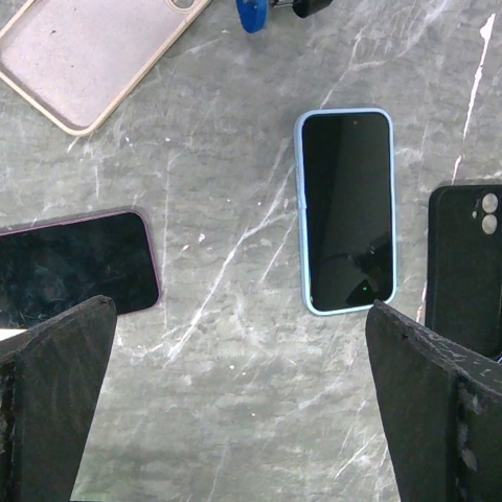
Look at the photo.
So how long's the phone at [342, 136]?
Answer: approximately 0.152 m
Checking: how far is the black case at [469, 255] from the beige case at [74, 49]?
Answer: approximately 0.336 m
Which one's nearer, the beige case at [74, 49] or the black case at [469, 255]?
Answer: the beige case
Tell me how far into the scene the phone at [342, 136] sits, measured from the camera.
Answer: approximately 0.328 m
